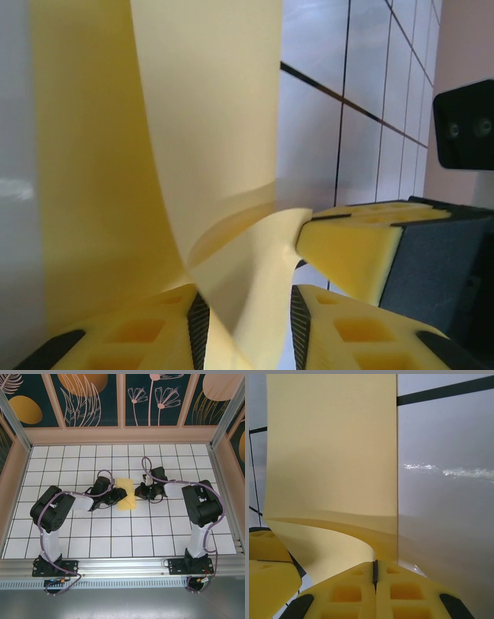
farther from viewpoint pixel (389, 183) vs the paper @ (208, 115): pixel (389, 183)
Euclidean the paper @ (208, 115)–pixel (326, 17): 113 millimeters
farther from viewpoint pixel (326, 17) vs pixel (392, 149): pixel (392, 149)
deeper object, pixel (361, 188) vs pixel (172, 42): pixel (361, 188)
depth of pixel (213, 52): 105 millimeters
